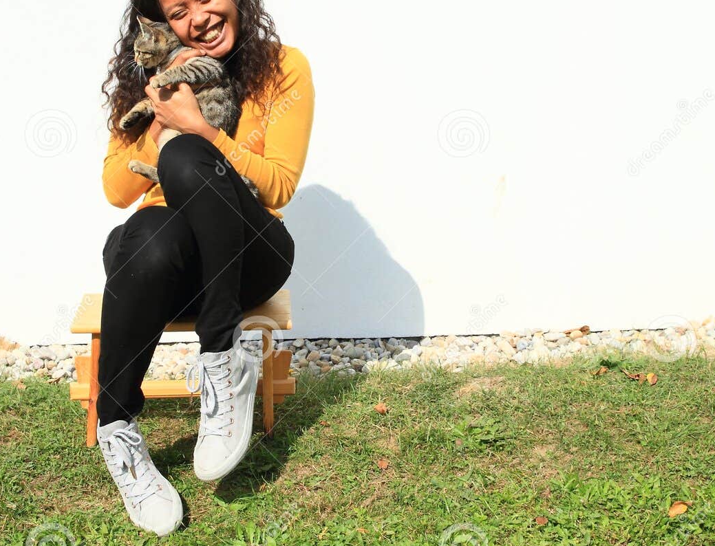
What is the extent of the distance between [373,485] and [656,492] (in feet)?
3.04

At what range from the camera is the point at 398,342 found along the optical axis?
4.82 metres

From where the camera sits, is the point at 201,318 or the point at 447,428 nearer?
the point at 201,318

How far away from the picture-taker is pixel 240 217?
288 cm

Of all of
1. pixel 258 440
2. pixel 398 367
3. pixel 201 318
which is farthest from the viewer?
pixel 398 367

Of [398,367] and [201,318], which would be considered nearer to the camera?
[201,318]

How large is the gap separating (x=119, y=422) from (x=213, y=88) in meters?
1.16

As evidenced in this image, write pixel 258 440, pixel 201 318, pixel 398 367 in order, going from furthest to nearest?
pixel 398 367
pixel 258 440
pixel 201 318

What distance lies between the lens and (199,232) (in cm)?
281

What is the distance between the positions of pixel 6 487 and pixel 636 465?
2.15 meters

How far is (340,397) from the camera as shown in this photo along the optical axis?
12.7 ft

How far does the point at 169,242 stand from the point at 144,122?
2.26 feet

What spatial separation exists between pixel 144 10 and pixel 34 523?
70.3 inches

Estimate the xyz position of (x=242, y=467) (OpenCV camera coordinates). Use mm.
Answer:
(-403, 683, 3275)

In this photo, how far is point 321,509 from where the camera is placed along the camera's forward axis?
10.0 ft

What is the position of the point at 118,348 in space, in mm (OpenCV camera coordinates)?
(-720, 227, 2811)

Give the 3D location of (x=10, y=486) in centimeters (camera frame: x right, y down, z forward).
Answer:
(-117, 72, 315)

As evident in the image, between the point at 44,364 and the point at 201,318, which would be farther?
the point at 44,364

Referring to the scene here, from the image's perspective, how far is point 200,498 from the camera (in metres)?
3.10

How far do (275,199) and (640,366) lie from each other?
1.88 m

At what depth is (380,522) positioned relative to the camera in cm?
296

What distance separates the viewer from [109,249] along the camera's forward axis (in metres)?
3.23

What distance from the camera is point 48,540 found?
2860 mm
